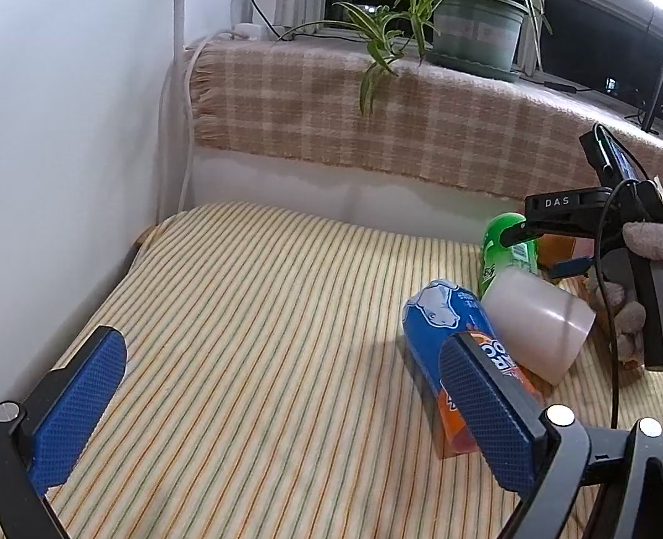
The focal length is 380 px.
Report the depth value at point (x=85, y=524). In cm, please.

14.9 cm

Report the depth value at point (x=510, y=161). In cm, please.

41.1 cm

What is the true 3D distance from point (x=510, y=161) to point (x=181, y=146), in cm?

41.4 cm

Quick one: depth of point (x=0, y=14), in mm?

139 mm

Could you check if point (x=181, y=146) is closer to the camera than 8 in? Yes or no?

no

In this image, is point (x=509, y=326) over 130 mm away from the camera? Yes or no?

yes

